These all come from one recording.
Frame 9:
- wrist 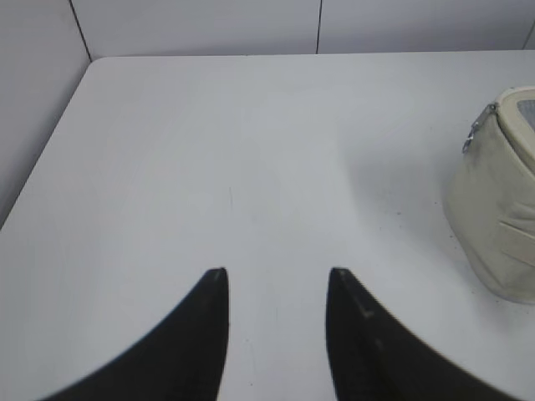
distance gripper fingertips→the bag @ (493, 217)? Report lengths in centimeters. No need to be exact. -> 31 centimetres
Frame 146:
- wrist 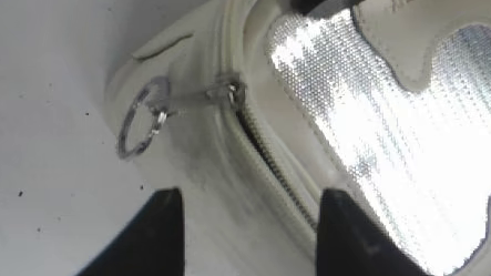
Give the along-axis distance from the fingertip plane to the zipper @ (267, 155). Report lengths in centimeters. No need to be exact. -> 5 centimetres
